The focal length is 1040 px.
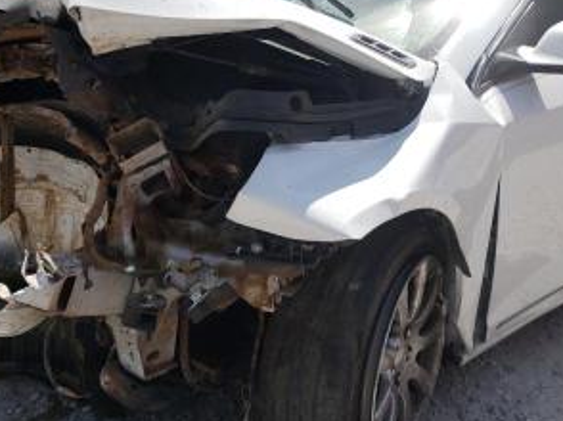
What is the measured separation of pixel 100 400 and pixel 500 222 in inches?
49.7

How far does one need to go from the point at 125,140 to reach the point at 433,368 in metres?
1.14

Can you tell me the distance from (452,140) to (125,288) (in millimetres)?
919

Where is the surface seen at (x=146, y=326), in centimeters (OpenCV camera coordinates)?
(-34, 29, 267)

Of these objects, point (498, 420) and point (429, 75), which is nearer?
point (429, 75)

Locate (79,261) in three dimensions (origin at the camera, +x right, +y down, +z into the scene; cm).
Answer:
(-49, 12, 260)

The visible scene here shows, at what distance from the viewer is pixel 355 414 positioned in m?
2.71

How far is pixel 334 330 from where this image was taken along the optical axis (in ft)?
8.75

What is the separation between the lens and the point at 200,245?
104 inches

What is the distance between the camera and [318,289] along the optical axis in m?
2.69

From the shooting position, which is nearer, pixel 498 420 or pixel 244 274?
pixel 244 274

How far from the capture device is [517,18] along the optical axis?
3.04 m

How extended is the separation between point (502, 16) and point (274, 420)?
132 centimetres

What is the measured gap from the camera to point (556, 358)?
3661mm

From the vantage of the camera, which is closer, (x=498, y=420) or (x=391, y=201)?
(x=391, y=201)

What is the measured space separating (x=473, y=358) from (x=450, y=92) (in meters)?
1.04

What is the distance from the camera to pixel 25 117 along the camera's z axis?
2746mm

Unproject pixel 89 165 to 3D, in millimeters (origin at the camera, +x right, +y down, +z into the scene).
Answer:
(-495, -118, 2715)

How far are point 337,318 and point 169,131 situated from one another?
2.12 ft

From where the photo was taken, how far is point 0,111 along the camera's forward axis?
277cm

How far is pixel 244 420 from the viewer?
2922mm
